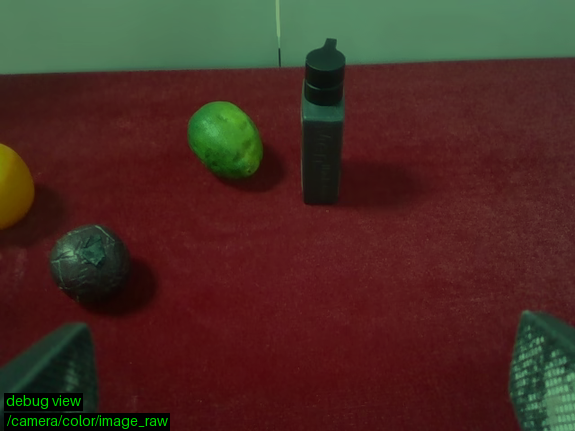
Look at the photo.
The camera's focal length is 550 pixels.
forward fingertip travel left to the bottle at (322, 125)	335 mm
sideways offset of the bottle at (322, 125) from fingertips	34 mm to the right
